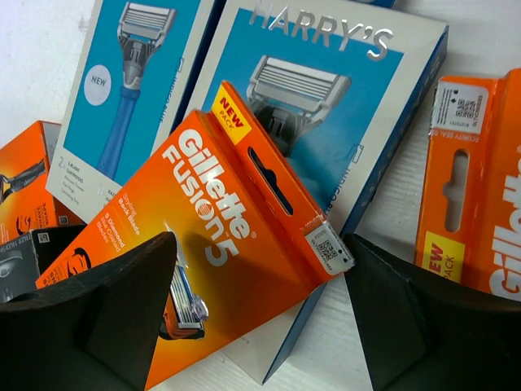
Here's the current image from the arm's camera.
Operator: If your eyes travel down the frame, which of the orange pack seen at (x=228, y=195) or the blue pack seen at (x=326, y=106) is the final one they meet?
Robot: the orange pack
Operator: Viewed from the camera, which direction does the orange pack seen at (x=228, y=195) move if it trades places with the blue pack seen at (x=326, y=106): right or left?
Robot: right
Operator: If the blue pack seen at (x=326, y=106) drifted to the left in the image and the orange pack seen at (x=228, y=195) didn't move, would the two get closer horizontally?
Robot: yes
